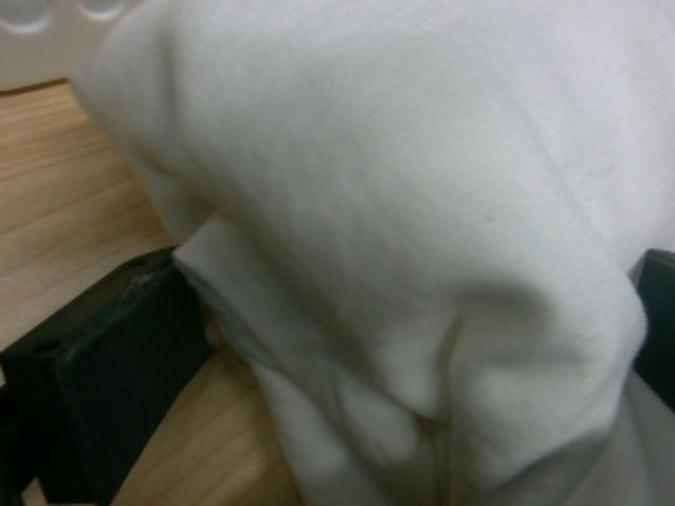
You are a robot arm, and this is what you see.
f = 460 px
Q: How far is point <41, 76> from where the picture was taken? Round it.
A: 0.11 m
Q: Point <635, 266> is how far from the camera? Round it.
A: 0.08 m
Q: Where along the depth axis is point <393, 26>, counting from the camera? Round it.
A: 0.06 m
Q: Report the depth value at point <562, 159>. Round it.
A: 0.07 m
Q: distance point <437, 51> and point <433, 481>
Round it.
A: 0.06 m
Q: What is the distance between the camera and point <34, 412>? Round it.
A: 0.06 m
Q: Point <437, 51>: less than 0.1 m from camera? (yes/no)
A: Yes
